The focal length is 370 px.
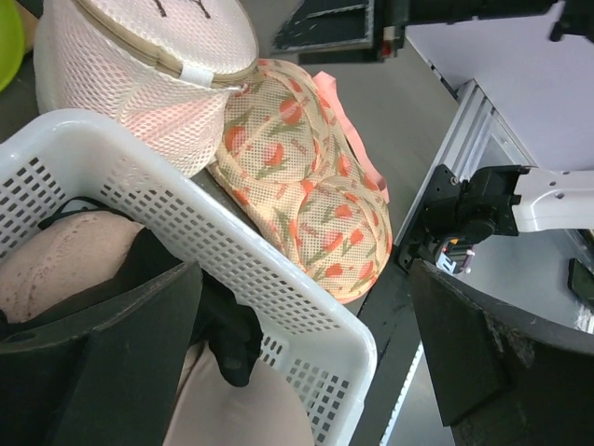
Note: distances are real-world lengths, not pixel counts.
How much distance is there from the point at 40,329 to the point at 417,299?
11.9cm

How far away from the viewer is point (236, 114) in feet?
1.285

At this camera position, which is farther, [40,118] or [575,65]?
[575,65]

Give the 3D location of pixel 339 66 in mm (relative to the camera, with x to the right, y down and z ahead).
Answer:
(61, -224, 520)

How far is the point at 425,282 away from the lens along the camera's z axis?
0.427 feet

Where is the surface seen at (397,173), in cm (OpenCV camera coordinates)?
(15.3, -7.6, 55.3)

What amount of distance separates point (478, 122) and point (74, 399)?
29.45 inches

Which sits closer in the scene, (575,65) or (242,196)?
(242,196)

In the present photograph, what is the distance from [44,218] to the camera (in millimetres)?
305

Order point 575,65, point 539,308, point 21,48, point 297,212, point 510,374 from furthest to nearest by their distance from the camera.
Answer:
point 539,308, point 575,65, point 297,212, point 21,48, point 510,374

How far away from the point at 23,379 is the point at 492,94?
805 mm

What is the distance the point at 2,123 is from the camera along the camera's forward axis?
0.316 m

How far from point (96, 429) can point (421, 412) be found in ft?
1.756

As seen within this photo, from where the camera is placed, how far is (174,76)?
242 mm

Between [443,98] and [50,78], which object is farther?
[443,98]

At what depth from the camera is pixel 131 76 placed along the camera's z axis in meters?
0.241

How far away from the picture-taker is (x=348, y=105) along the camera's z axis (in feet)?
1.700

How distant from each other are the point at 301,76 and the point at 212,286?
0.273 m

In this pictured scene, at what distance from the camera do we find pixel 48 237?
0.891ft

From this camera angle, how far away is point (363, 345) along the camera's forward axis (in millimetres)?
351

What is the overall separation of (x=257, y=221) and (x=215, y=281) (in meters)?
0.083

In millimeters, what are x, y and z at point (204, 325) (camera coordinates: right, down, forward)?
(-65, 72, 256)

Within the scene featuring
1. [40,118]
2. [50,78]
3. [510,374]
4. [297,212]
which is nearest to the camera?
[510,374]
